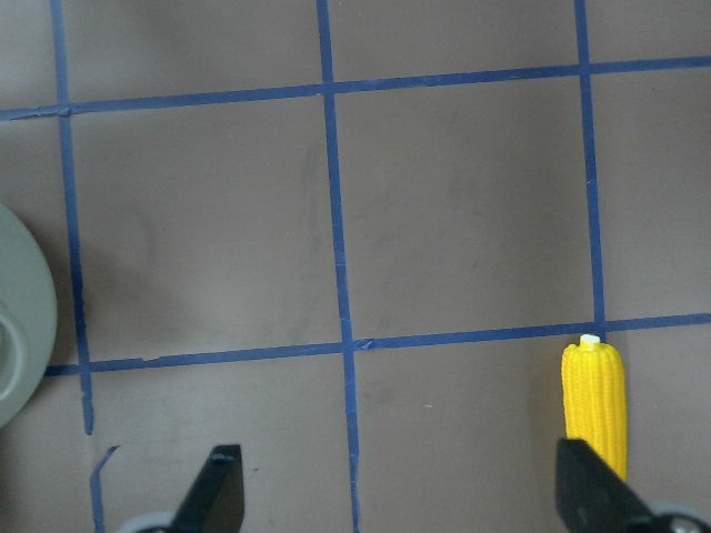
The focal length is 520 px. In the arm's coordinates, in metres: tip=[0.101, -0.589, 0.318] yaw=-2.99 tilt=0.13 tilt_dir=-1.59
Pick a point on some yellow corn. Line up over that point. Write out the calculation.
Yellow corn: pixel (591, 369)
Going straight down, the gripper lands at: (367, 337)
Gap right in the picture ≈ 0.190 m
Gap up in the picture ≈ -0.027 m
Picture right, in the arm's axes = (cos(yaw), sin(yaw)) = (cos(-2.99), sin(-2.99)) = (-0.989, -0.151)
Picture up, in the arm's axes = (-sin(yaw), cos(yaw)) = (0.151, -0.989)
Move = gap right × picture right + gap up × picture up = 0.190 × (-0.989, -0.151) + (-0.027) × (0.151, -0.989) = (-0.192, -0.002) m
Target = tip + move = (0.101, -0.589) + (-0.192, -0.002) = (-0.091, -0.591) m
Distance to move = √((-0.192)² + (-0.002)²) = 0.192 m
Lined up before moving (within 0.02 m)? 0.192 ≥ 0.02, so no
